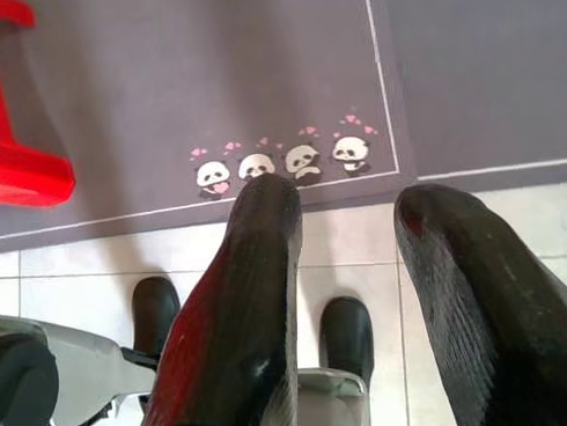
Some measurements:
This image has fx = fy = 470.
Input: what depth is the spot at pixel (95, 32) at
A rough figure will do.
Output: Approx. 71cm
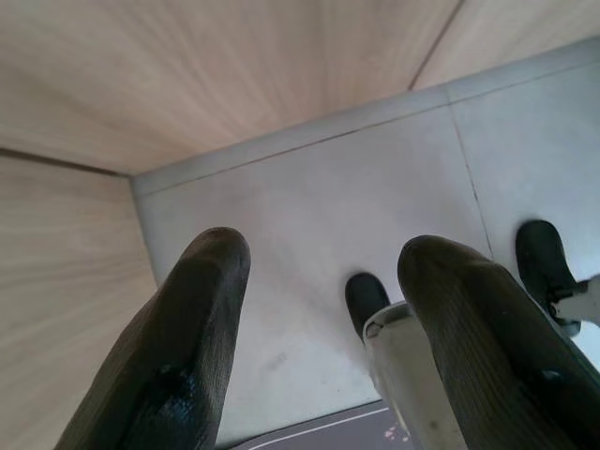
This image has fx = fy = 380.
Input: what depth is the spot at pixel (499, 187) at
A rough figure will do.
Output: Approx. 62cm
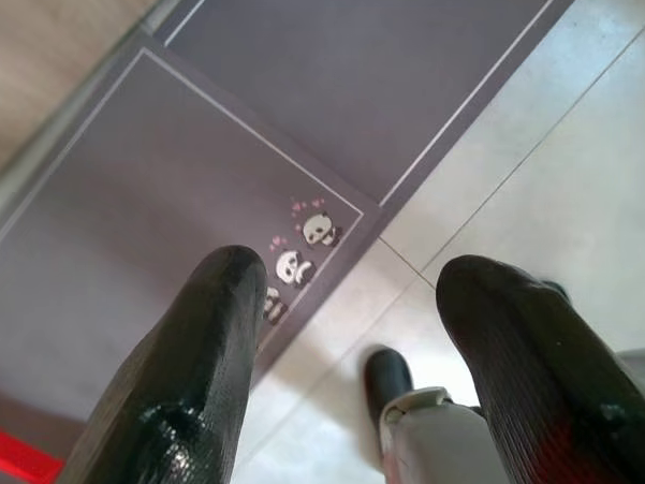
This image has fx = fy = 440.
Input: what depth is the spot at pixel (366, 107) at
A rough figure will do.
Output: Approx. 65cm
